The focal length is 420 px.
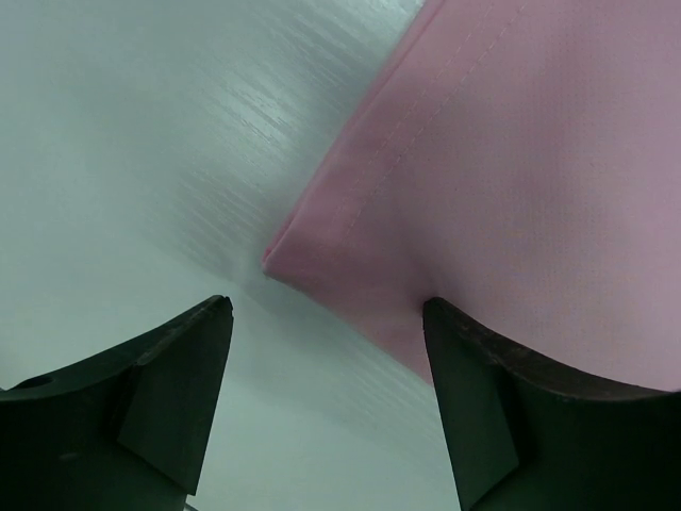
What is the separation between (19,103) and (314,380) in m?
0.145

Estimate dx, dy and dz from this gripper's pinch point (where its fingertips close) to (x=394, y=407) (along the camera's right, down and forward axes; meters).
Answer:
(0.026, 0.043, 0.019)

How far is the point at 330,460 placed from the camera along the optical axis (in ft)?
0.621

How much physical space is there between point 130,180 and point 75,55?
0.041 meters

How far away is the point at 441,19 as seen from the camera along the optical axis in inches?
4.21

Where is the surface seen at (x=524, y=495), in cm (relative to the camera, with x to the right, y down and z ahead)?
(3.3, 4.2, 7.5)

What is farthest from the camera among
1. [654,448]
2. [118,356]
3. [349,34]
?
[349,34]

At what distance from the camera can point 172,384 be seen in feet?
0.337

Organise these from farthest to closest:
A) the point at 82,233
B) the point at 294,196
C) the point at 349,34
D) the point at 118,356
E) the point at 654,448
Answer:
the point at 82,233 → the point at 294,196 → the point at 349,34 → the point at 118,356 → the point at 654,448

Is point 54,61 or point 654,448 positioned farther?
point 54,61

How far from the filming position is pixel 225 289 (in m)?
0.158

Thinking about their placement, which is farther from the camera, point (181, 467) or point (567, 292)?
point (567, 292)

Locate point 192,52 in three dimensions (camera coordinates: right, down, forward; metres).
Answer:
(-0.045, -0.062, 0.123)

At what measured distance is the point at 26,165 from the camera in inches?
5.91

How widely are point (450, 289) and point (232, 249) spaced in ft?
0.256

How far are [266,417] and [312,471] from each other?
0.036 metres

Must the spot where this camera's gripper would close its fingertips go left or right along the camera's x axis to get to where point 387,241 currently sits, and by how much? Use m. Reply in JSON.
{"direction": "right", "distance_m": 0.020}

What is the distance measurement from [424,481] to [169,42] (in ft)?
0.640

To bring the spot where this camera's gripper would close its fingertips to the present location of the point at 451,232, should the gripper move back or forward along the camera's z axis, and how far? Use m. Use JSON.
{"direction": "back", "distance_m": 0.018}

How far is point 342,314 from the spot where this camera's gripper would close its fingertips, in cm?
0.7

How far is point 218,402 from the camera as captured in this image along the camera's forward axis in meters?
0.186

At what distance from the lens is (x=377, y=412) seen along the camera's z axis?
17.1 centimetres

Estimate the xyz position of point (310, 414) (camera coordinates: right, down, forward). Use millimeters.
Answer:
(-14, 66, 179)

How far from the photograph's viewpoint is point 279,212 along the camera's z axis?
0.460 ft

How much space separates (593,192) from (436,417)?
0.333 ft

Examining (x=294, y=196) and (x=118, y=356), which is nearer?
(x=118, y=356)

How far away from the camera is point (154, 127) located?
135 millimetres
